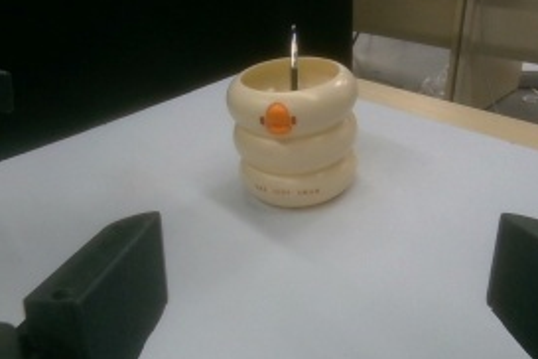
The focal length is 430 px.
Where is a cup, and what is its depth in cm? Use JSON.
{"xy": [298, 131], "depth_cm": 30.9}
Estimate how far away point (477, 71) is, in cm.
187.3
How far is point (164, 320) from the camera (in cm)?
27.5
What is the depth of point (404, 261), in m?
0.300
